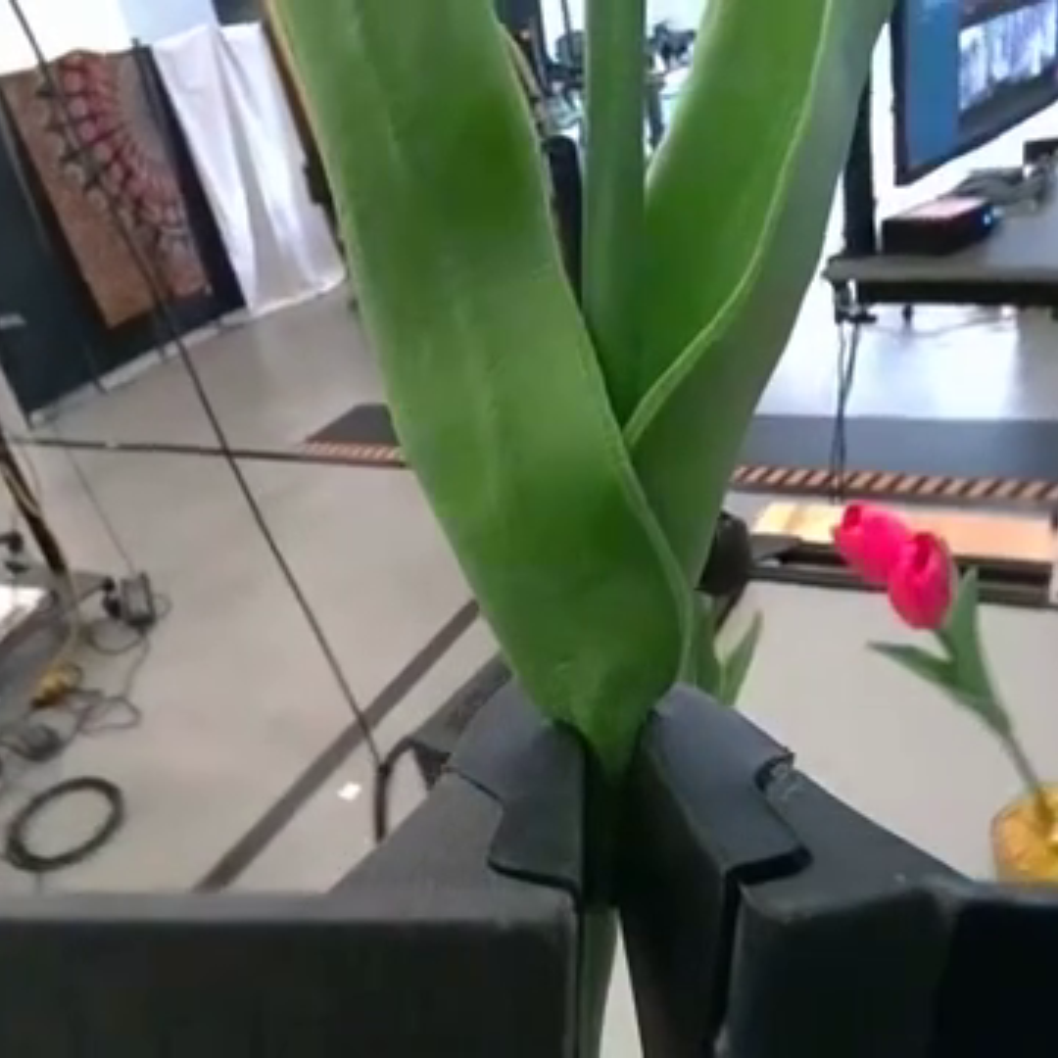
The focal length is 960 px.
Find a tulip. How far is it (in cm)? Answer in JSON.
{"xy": [871, 533], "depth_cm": 46.8}
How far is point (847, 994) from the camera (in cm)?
4.4
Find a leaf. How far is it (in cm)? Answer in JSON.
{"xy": [401, 63], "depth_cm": 7.8}
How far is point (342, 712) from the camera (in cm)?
240.6
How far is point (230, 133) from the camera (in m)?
5.03
